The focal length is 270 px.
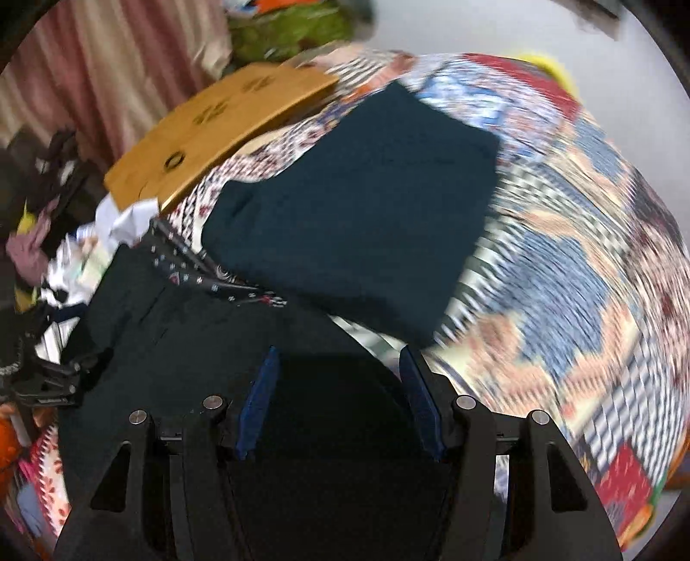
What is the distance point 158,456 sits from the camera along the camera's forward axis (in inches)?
2.14

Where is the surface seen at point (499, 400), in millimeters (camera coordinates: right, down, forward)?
(88, 62, 116)

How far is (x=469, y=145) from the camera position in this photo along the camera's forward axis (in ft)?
0.84

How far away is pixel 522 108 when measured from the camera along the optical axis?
0.27m

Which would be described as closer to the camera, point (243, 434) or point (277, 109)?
point (243, 434)

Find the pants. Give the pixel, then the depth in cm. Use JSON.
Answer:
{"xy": [207, 337], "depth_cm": 18.2}

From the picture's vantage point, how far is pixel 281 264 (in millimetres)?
216

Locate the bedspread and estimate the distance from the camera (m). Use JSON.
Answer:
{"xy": [561, 259], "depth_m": 0.157}

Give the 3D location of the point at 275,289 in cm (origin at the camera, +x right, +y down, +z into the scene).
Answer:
(-5.0, 0.3, 21.3)

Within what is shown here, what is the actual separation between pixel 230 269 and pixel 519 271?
24.3 centimetres

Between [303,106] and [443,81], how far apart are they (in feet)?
0.86

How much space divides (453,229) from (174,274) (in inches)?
9.79

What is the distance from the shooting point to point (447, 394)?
0.265ft

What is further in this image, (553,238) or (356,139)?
(356,139)

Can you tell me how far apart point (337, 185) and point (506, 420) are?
0.24 metres

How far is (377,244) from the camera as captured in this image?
0.20m

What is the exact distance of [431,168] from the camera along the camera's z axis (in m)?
0.25

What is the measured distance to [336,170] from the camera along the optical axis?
260 millimetres

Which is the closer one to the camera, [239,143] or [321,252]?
[321,252]
